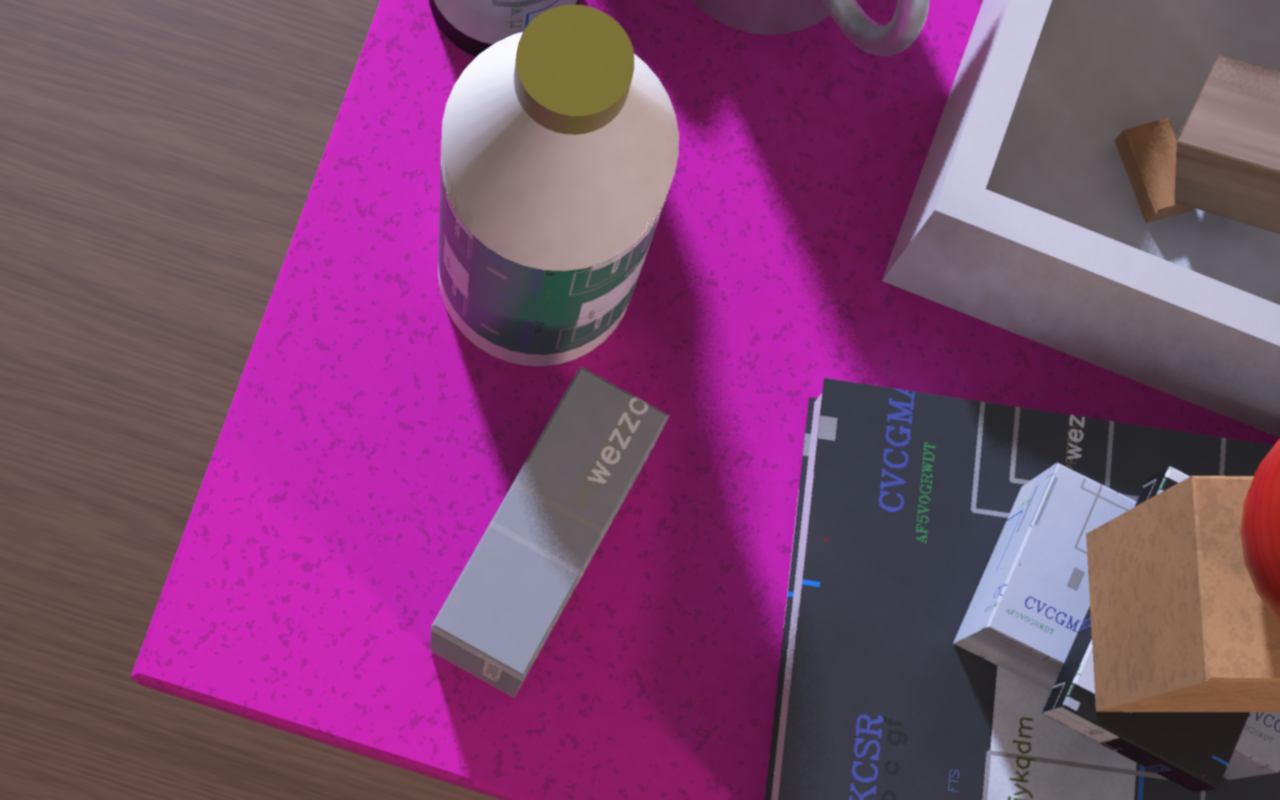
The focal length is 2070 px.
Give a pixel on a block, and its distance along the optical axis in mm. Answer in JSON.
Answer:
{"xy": [1151, 167], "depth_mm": 709}

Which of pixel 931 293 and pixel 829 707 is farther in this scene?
pixel 931 293

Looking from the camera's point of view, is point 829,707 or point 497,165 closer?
point 497,165

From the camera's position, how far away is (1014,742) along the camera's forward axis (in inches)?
25.39

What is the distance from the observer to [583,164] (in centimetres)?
54.2

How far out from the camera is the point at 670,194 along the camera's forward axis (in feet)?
2.31

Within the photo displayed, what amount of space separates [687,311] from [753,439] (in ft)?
0.16

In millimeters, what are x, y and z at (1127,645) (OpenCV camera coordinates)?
(132, 67, 561)

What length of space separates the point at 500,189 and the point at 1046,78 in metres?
0.26

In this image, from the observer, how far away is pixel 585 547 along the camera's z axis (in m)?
0.61

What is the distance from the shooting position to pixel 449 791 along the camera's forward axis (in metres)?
1.28

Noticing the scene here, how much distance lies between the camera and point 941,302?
0.70 meters

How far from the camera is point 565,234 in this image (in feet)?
1.83

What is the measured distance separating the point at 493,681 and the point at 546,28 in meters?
0.22

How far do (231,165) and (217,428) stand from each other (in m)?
0.18

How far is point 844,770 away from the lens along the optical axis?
2.091ft

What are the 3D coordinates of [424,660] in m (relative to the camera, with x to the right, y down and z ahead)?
(-0.069, 0.083, 0.659)

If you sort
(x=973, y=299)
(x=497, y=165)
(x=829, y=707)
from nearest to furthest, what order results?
(x=497, y=165)
(x=829, y=707)
(x=973, y=299)
